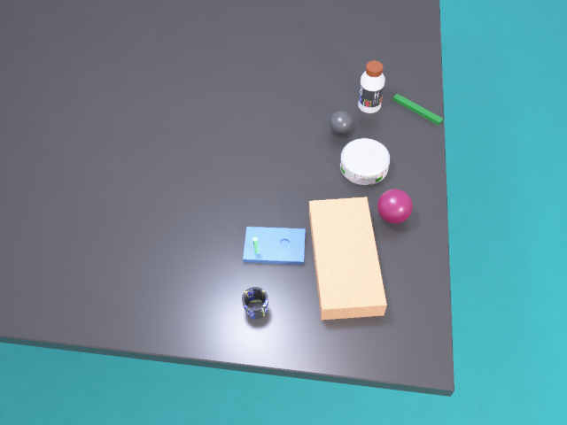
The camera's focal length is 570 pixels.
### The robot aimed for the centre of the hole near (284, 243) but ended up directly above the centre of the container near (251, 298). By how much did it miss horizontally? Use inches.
4.7 in

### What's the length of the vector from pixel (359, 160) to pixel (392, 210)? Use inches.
4.8 in

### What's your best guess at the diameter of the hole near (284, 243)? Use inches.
0.7 in

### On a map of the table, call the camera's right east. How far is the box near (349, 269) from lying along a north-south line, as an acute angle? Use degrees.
2°

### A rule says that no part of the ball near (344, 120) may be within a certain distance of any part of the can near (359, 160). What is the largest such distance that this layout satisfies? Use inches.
1.3 in

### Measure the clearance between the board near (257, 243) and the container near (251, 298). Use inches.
2.4 in

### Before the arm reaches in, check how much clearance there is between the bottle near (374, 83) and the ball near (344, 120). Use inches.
1.8 in

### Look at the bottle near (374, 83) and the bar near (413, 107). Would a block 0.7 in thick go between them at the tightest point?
Yes

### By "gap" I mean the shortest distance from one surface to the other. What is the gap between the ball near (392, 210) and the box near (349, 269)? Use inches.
0.6 in

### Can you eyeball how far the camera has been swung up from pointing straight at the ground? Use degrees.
34°

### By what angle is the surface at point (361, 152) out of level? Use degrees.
0°

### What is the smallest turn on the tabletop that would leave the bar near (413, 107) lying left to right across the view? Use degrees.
41°

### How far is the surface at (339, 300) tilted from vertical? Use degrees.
90°

